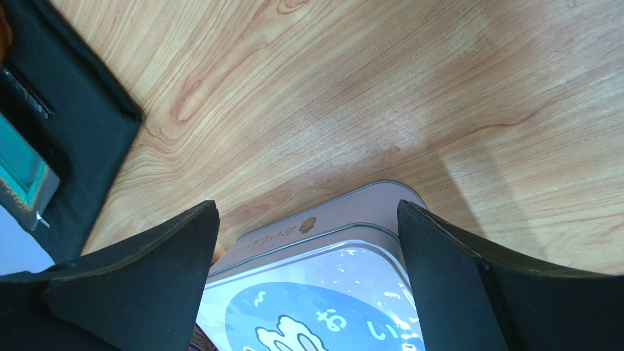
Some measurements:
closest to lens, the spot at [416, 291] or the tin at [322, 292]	the spot at [416, 291]
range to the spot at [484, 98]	144 mm
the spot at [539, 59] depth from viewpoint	129 mm
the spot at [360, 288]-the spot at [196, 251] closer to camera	the spot at [196, 251]
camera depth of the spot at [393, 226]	155 mm
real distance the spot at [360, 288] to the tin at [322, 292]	23 mm
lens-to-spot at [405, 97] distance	160 mm
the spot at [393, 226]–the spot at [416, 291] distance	37 mm
